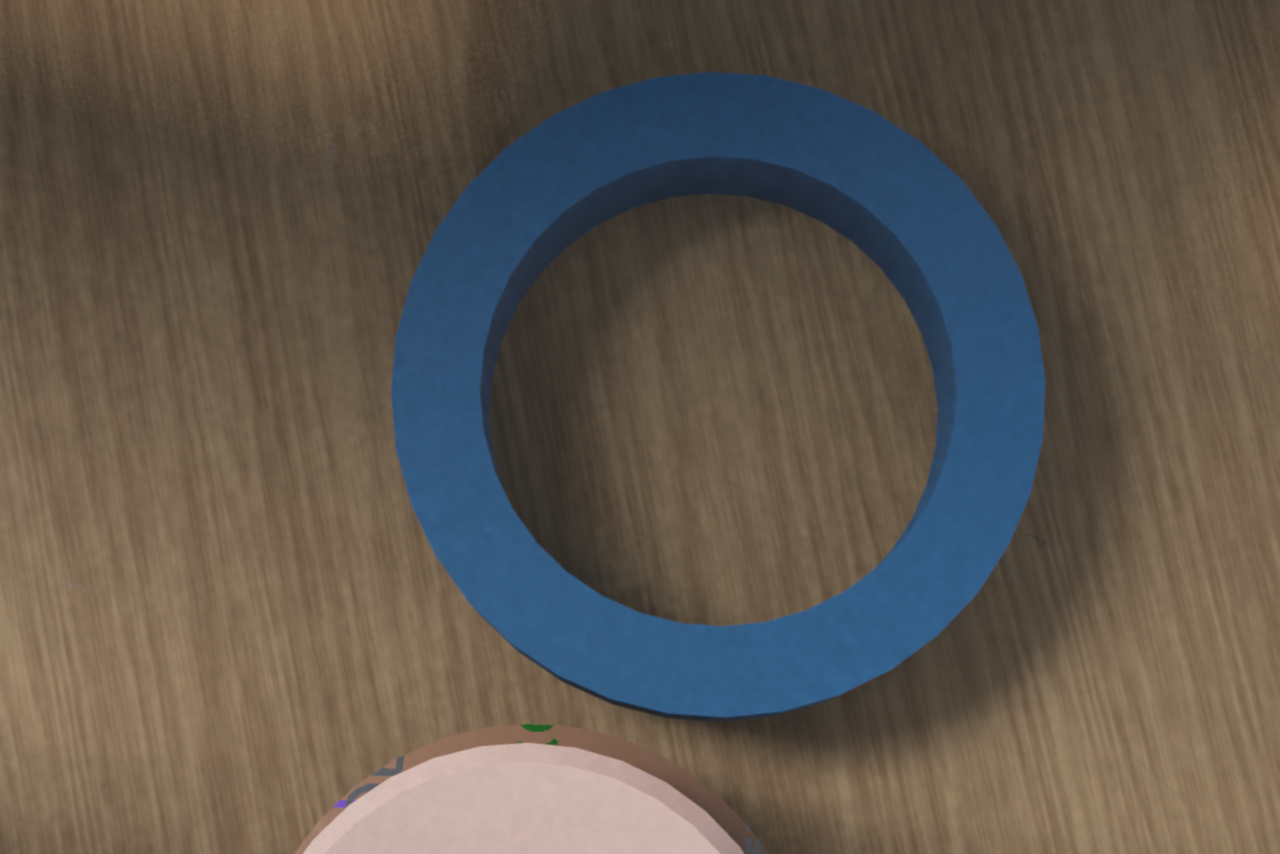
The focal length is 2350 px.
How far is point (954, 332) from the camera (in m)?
0.376
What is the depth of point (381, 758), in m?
0.389
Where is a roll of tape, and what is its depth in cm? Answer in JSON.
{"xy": [808, 176], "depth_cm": 38.0}
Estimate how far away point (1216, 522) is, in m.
0.395
